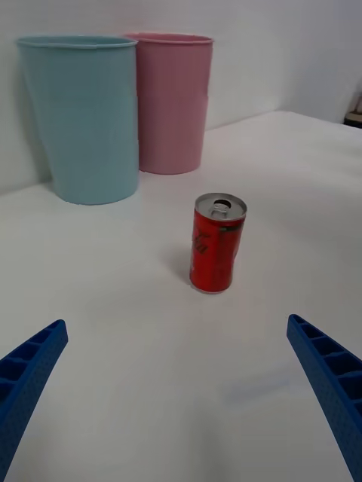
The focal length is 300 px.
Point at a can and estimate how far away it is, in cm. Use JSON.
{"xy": [218, 243], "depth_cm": 29.2}
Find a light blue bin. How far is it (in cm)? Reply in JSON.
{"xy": [82, 121], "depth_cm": 40.3}
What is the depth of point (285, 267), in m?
0.372
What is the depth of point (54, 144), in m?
0.430
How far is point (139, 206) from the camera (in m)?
0.486
